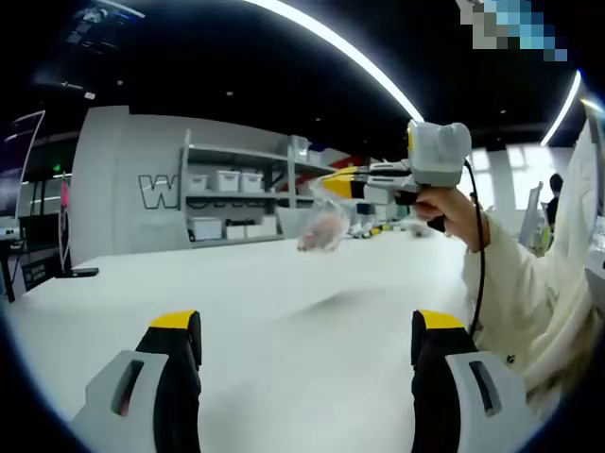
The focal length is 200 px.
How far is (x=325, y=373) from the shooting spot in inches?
5.31

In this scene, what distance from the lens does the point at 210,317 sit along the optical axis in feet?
0.78

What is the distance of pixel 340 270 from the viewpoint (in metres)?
0.51

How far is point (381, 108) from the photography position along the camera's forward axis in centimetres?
283.0

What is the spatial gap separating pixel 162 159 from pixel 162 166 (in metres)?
0.10

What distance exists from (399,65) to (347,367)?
293.0 cm

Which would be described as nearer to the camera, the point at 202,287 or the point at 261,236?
the point at 202,287

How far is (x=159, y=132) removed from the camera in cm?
209.3

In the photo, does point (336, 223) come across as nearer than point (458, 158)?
No

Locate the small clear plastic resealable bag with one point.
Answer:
(320, 225)

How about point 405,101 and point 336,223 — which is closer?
point 336,223

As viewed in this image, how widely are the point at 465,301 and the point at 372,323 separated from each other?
0.513 ft

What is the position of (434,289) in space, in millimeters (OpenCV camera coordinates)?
(231, 115, 291)

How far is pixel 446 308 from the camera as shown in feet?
0.69

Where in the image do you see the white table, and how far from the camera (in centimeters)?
(236, 292), 35.2 centimeters

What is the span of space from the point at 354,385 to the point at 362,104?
3.56 meters

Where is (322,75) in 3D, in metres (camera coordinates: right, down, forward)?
(0.243, -2.073, 2.215)

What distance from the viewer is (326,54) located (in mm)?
1786

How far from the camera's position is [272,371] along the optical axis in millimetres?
138
